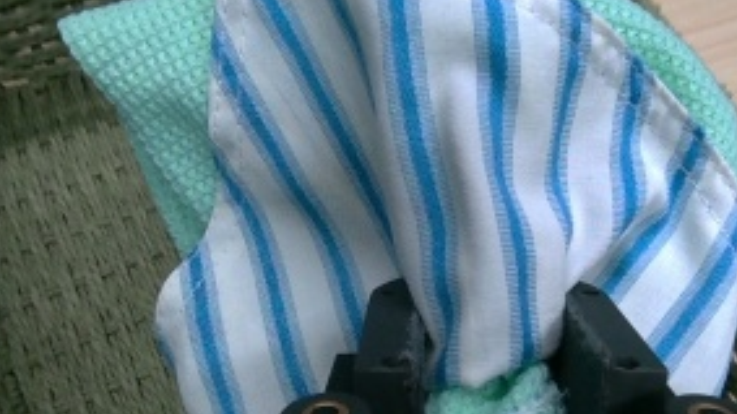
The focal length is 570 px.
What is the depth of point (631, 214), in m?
0.097
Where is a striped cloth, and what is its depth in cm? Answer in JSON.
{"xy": [464, 152], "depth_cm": 8.5}
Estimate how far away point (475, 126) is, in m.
0.086
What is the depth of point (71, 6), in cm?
25.9
